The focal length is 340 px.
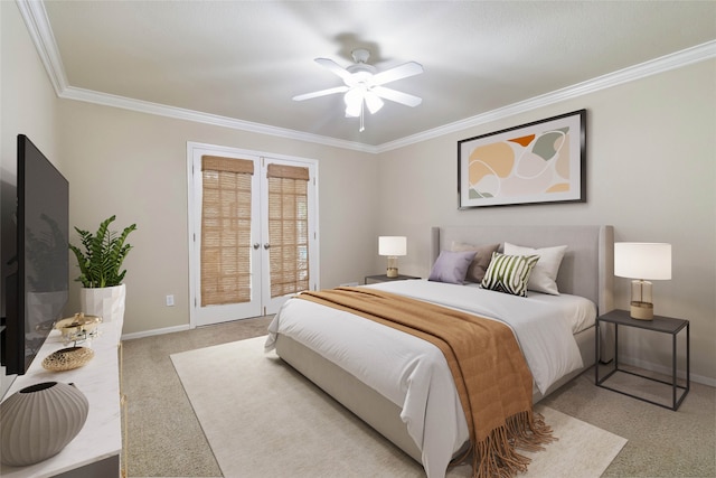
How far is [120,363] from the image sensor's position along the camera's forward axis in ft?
7.55

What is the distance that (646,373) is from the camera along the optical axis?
2799 mm

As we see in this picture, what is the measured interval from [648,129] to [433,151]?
231cm

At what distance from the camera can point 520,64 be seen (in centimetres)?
282

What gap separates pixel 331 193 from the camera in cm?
515

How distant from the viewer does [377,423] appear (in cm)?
194

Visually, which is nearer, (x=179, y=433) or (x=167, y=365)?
(x=179, y=433)

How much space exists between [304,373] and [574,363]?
1946 mm

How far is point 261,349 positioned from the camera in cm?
333

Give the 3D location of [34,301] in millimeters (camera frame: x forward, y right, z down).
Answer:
(1322, -1263, 244)

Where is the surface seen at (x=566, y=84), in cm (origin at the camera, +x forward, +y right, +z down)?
(320, 197, -146)

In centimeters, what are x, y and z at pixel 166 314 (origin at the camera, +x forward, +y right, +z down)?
(386, -218, 85)

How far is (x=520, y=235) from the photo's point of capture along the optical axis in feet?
11.7

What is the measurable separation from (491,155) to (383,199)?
204 centimetres

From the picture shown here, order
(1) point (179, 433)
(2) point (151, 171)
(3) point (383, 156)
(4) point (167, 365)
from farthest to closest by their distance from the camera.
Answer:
1. (3) point (383, 156)
2. (2) point (151, 171)
3. (4) point (167, 365)
4. (1) point (179, 433)

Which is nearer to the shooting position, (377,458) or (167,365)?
(377,458)

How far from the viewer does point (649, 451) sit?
1817 millimetres

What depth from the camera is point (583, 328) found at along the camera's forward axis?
8.96 ft

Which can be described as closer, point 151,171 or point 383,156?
point 151,171

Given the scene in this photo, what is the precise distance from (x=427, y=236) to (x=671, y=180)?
259cm

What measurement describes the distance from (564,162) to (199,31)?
132 inches

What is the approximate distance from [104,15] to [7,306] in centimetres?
198

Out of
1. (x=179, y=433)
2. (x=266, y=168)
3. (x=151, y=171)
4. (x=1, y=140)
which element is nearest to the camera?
(x=1, y=140)
